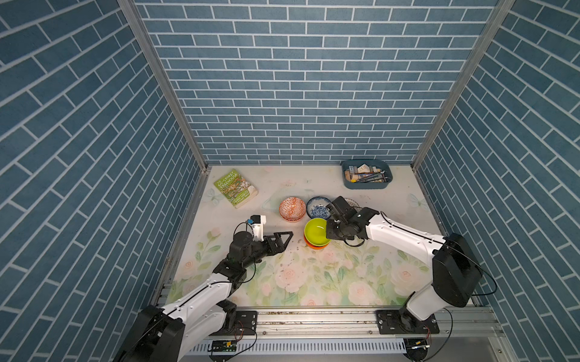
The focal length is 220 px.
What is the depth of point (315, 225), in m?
0.90
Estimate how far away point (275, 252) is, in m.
0.73
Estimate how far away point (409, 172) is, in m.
1.23
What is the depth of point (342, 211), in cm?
67.6
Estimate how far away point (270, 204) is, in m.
1.07
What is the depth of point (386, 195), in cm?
111.3
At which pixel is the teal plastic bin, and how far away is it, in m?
(356, 174), 1.148 m
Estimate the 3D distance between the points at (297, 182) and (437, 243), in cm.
76.1
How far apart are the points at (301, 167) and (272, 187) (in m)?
0.21
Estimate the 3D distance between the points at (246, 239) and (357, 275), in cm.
46.9
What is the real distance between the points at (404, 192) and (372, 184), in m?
0.17
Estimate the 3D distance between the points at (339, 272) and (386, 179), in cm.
54.9
